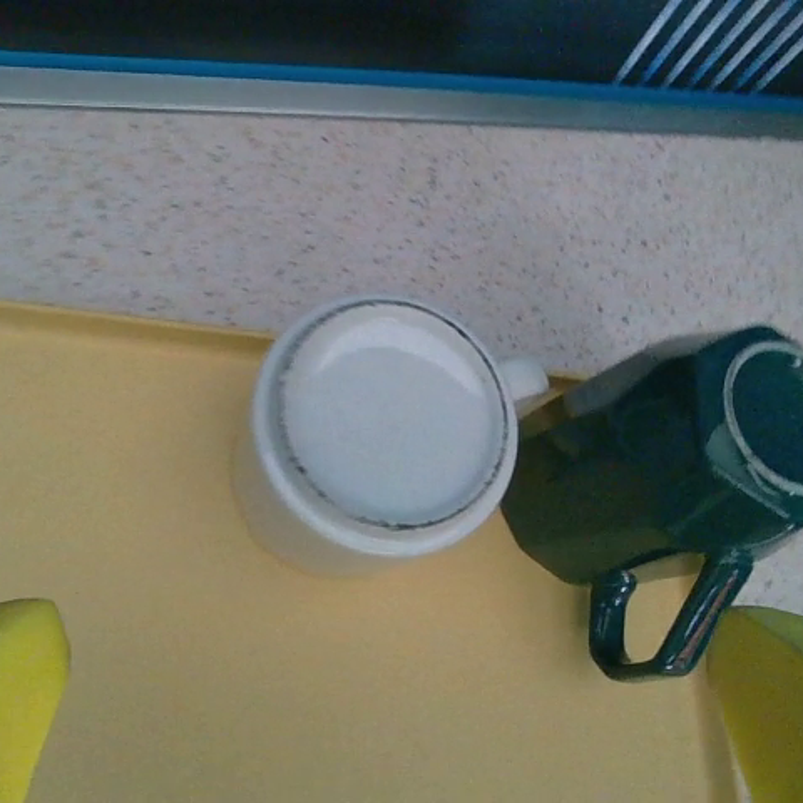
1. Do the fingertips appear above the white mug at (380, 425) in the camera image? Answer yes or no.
No.
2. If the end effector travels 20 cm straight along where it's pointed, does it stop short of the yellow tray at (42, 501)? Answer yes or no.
No.
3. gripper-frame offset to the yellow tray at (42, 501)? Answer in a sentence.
It's 12.3 cm to the left, 6.4 cm down and 12.0 cm forward in the gripper's frame.
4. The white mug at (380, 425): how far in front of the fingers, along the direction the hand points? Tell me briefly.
That'd be 9.5 cm.
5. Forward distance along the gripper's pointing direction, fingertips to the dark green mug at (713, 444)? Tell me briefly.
I'd say 8.9 cm.
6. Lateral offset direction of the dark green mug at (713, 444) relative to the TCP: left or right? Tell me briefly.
Right.
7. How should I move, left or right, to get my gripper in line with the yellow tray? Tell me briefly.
Pretty sure it's left.
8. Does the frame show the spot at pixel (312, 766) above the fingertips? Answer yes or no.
No.
